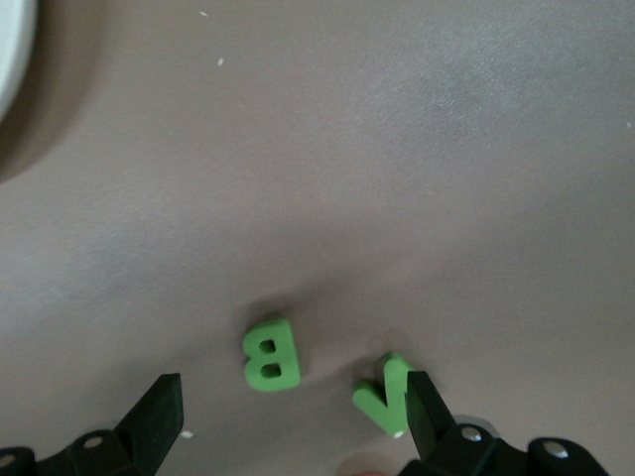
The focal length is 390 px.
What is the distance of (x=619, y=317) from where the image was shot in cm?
17.4

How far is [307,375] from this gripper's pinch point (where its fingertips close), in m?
0.02

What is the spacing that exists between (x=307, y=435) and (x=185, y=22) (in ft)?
0.66

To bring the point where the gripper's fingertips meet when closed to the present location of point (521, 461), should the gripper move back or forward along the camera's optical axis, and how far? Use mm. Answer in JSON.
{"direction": "back", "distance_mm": 65}

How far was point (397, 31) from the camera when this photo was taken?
160 mm

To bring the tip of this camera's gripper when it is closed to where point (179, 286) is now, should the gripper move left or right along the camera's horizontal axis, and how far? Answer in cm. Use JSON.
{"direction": "left", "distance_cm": 5.5}

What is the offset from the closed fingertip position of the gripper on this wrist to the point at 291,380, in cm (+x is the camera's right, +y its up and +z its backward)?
(-0.3, -0.6, -1.6)

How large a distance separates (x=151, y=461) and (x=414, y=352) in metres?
0.12

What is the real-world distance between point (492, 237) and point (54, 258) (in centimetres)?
20.4

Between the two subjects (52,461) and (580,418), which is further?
(580,418)

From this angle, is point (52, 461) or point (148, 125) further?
point (148, 125)

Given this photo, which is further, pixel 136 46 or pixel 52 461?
pixel 136 46

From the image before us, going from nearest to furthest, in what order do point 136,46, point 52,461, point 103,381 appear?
point 52,461
point 136,46
point 103,381

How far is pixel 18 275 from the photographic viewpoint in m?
0.18

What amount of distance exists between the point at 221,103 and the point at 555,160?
14.7 cm

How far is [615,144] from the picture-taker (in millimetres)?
163

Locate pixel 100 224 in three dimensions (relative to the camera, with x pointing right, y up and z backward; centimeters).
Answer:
(-10.2, 0.7, -17.7)

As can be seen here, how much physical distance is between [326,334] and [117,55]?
15.6 centimetres

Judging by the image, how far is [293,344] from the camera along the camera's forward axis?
0.18 m

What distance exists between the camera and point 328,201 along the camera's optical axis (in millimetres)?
171

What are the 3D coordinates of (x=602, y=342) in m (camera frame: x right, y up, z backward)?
(0.131, -0.048, -0.176)

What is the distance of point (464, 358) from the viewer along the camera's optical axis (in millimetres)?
180

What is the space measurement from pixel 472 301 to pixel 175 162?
149mm

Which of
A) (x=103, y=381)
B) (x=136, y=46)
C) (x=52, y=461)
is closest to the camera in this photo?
(x=52, y=461)

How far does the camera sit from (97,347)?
18.7 cm

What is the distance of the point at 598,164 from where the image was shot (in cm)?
16.4

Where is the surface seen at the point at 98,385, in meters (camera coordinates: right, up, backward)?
(-0.110, -0.073, -0.190)
